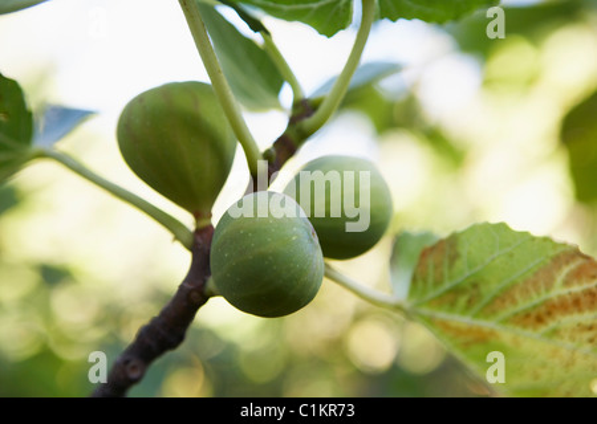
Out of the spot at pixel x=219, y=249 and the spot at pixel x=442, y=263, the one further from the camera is the spot at pixel x=442, y=263.
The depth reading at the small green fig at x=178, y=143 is 33.9 centimeters.
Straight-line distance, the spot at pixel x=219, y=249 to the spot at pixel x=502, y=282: 11.3 centimeters.
